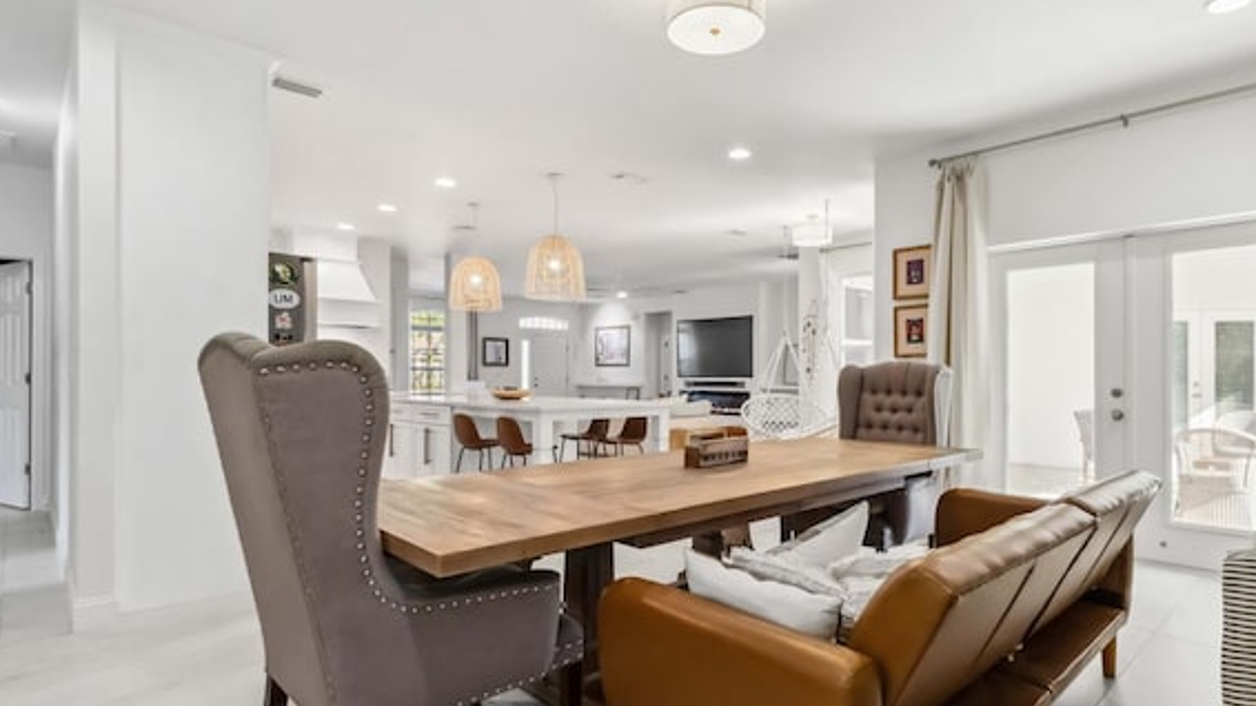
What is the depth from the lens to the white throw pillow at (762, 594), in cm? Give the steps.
Opposite edges: (684, 569), (838, 621)
True span parallel to the image plane ≈ 33.9 cm
Apparent span = √((838 − 684)² + (621 − 569)²) = 163 px
Focal length ≈ 680 px
Distance from the camera = focal length × true span / apparent span = 680 × 33.9 / 163 = 141.4 cm
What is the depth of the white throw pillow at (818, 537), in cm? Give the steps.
Opposite edges: (769, 554), (868, 503)
True span parallel to the image plane ≈ 31.1 cm
Apparent span = √((868 − 769)² + (554 − 503)²) = 111 px
Distance from the camera = focal length × true span / apparent span = 680 × 31.1 / 111 = 190.5 cm
